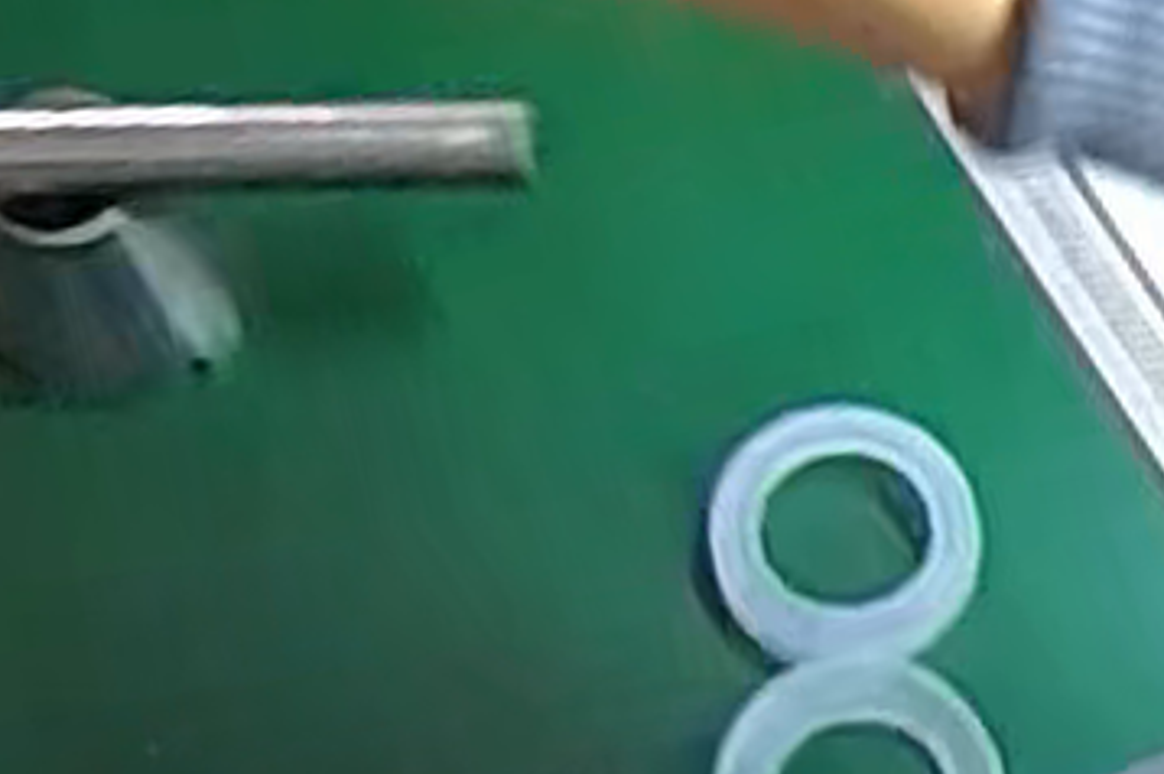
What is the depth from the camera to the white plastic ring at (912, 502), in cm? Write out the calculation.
Edges: (702, 535), (983, 535)
Physical size parallel to the image plane ≈ 6.1 cm
Apparent size = 983 - 702 = 281 px
Focal length ≈ 2570 px
Distance from the camera = focal length × physical size / apparent size = 2570 × 6.1 / 281 = 55.8 cm
